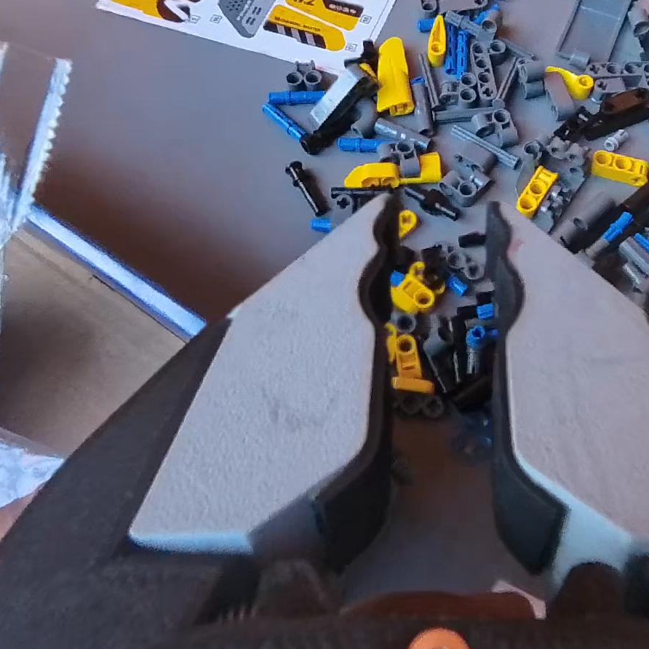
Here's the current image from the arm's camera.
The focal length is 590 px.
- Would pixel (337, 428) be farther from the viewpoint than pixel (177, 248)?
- no
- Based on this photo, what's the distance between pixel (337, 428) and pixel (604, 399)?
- approx. 36 mm
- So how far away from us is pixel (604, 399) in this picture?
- approx. 75 mm
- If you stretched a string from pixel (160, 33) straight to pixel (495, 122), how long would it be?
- approx. 160 mm
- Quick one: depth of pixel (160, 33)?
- approx. 275 mm
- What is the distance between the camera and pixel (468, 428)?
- approx. 196 mm
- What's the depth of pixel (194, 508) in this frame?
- approx. 74 mm
